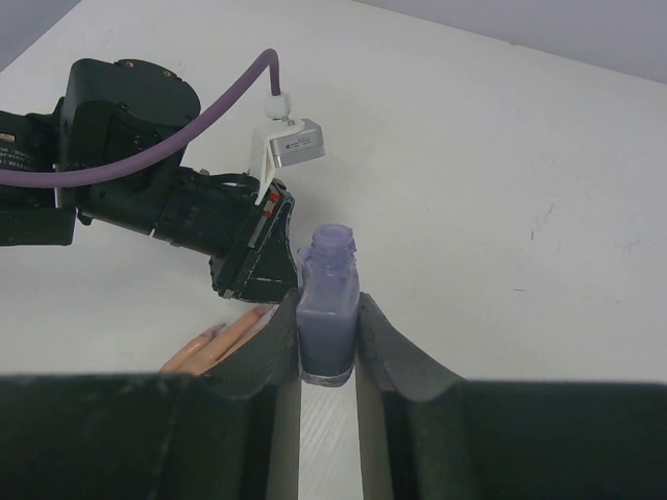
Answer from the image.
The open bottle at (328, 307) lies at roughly 4.6in from the camera.
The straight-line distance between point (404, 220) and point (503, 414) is 17.4in.
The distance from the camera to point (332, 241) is 5.0in.
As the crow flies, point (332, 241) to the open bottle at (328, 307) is 0.9in.
